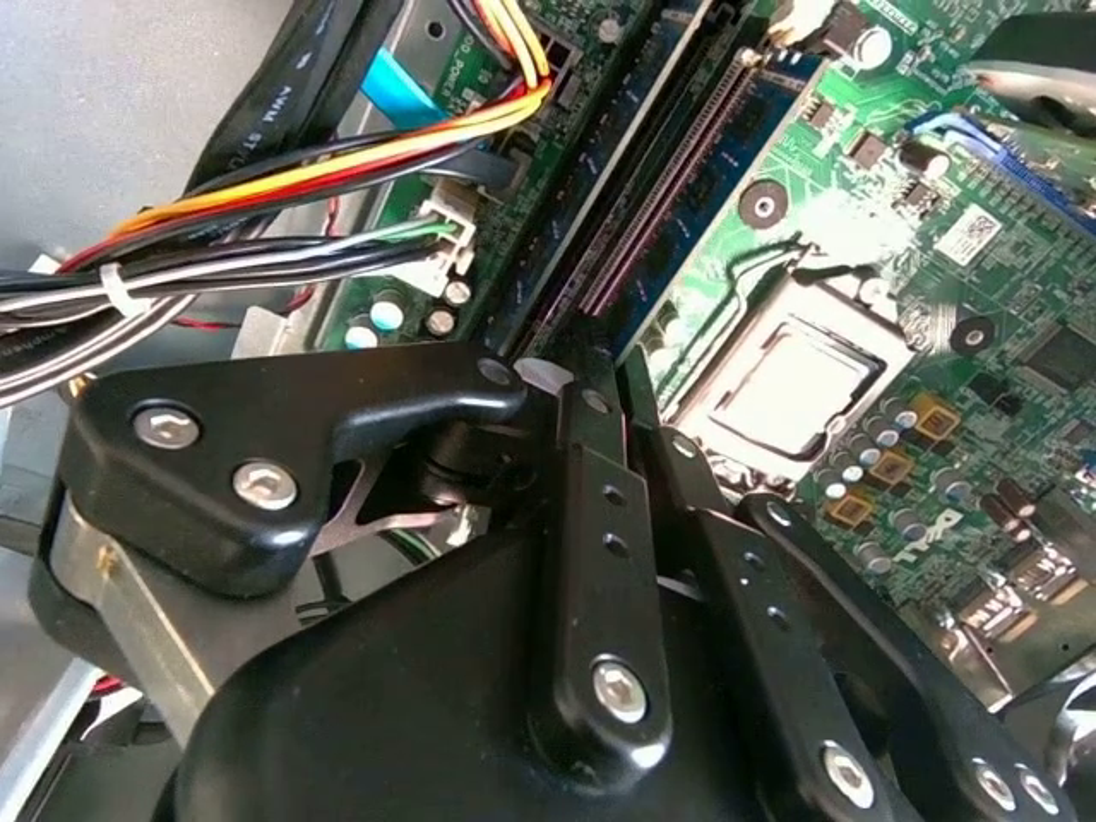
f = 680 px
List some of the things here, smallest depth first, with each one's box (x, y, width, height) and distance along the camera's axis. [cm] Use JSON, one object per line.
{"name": "black sleeved cable", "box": [187, 0, 214, 190], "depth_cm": 9.6}
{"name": "white cable tie", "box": [99, 264, 53, 55], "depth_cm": 10.8}
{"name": "multicolored power cable", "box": [108, 0, 443, 243], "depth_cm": 10.9}
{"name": "blue flat cable", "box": [361, 48, 86, 82], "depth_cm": 11.0}
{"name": "green motherboard", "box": [322, 0, 329, 349], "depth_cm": 13.7}
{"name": "blue RAM module", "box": [908, 113, 188, 123], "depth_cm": 14.2}
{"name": "green motherboard", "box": [652, 0, 444, 615], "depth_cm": 17.8}

